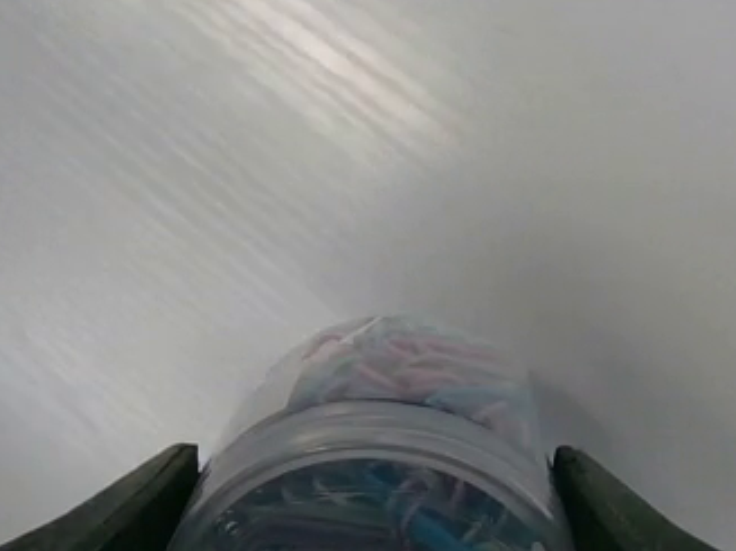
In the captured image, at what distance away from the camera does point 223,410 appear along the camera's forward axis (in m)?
0.24

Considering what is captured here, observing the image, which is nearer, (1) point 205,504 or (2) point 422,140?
(1) point 205,504

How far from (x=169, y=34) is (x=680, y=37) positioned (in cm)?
13.0

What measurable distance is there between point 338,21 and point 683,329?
121 millimetres

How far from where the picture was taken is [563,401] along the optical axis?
0.24 meters

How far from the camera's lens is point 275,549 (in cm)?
12.1

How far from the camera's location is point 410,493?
119mm

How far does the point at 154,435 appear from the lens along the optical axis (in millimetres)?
244

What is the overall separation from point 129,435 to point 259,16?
0.12 meters

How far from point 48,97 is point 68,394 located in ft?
0.26

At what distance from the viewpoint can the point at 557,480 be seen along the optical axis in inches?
5.71

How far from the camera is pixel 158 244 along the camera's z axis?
0.784 ft

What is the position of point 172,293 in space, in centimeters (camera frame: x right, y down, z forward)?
(-5.2, 0.5, 24.0)

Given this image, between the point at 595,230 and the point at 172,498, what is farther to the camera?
the point at 595,230

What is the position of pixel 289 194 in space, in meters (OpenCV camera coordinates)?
(-0.020, -0.021, 0.235)

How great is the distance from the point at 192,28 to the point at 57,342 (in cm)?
9.1

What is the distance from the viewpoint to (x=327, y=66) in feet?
0.76

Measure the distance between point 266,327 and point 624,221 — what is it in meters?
0.10

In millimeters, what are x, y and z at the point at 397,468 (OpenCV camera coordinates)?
(4, 26, 119)

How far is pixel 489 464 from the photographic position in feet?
0.39
